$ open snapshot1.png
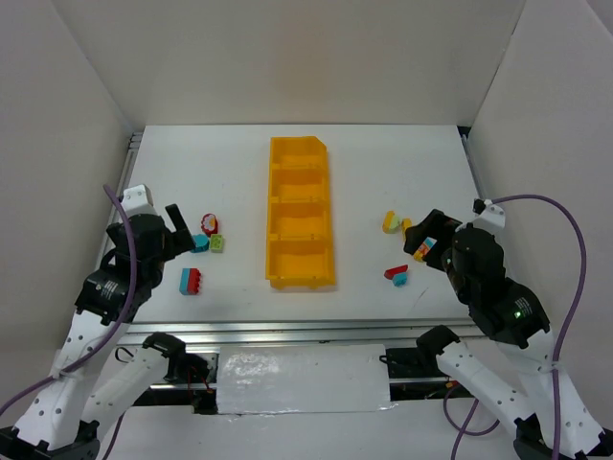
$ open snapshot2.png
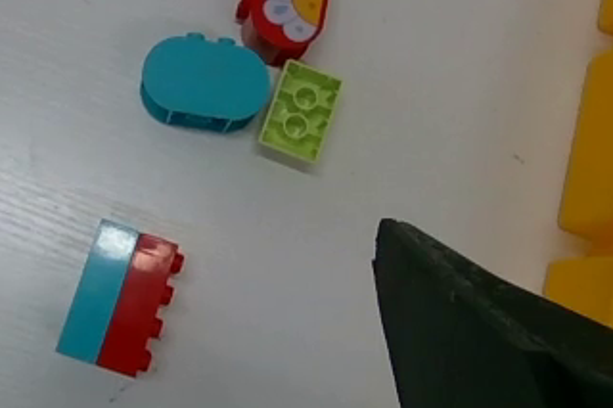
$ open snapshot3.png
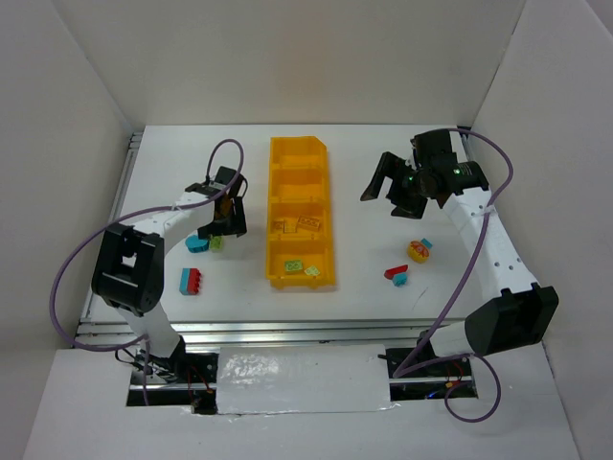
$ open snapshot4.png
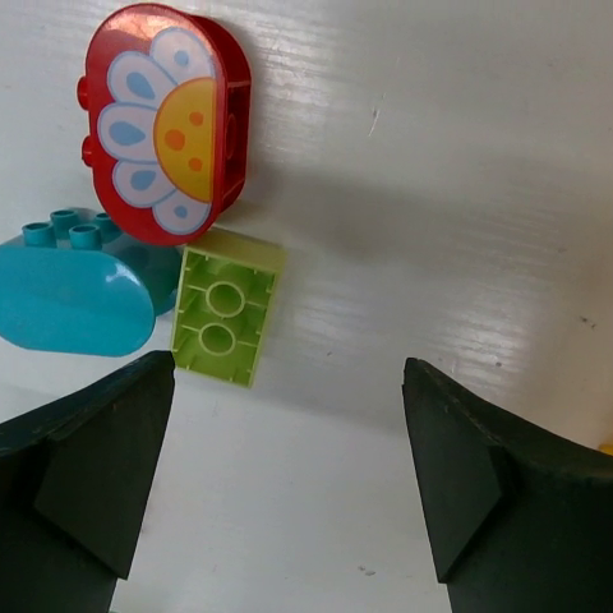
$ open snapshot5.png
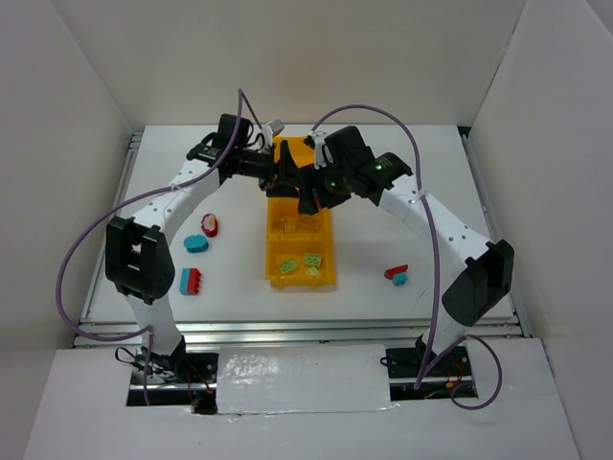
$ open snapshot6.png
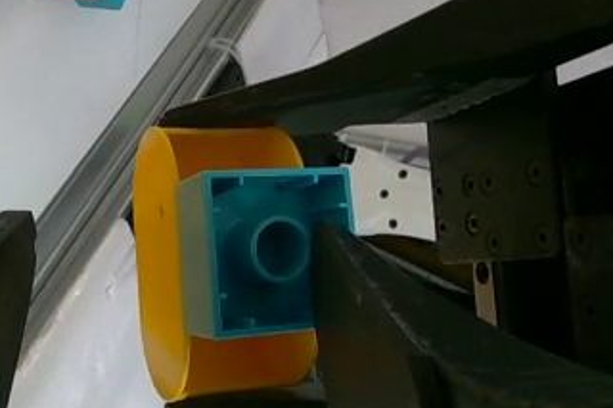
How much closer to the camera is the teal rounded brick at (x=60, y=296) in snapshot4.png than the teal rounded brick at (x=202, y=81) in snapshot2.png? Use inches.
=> 8.2 inches
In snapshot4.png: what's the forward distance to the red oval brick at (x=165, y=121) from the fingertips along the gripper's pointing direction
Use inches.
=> 1.7 inches
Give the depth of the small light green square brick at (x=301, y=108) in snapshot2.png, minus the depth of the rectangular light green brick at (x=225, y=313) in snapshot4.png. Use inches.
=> 8.4 inches
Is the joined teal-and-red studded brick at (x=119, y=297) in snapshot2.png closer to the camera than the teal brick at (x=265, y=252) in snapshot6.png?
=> no
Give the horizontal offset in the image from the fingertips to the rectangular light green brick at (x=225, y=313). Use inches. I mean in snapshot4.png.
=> 0.8 inches left
